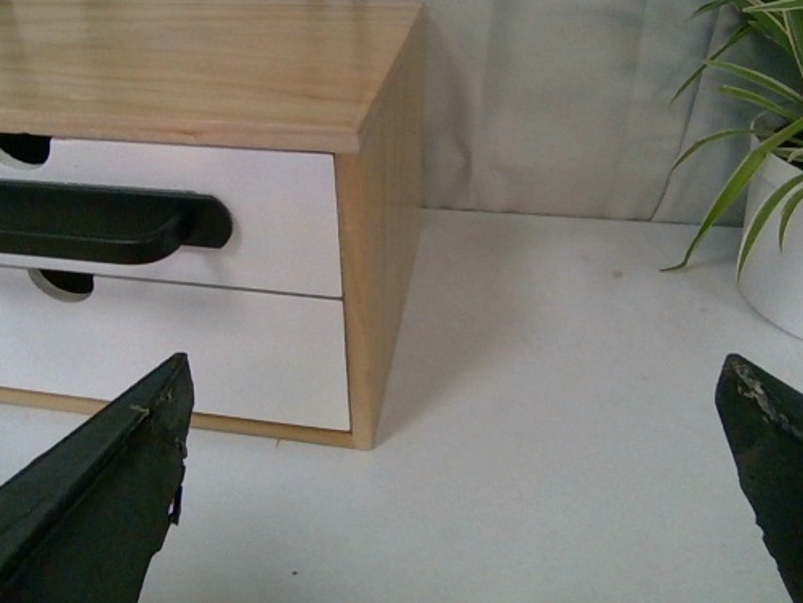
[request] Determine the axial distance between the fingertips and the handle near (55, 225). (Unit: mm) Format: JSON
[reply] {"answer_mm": 180}
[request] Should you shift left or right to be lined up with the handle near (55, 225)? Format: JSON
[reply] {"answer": "left"}
